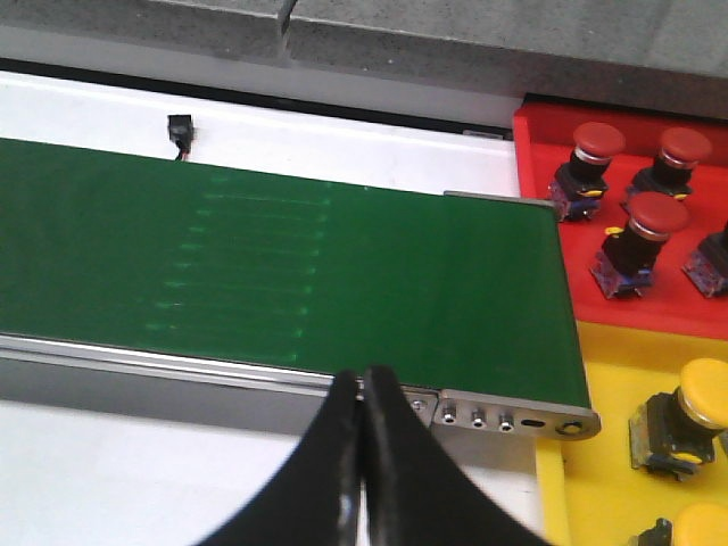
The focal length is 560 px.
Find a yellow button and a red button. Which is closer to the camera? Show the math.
Yellow button: pixel (703, 375), depth ~ 28.5 cm
Red button: pixel (595, 137), depth ~ 41.7 cm
Comparison: 28.5 < 41.7
Closer to the camera: yellow button
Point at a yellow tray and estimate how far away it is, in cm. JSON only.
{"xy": [600, 501], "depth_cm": 31.3}
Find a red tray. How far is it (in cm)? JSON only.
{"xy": [673, 306], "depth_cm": 41.2}
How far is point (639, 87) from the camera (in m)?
0.477
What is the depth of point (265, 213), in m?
0.352
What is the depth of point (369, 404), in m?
0.096
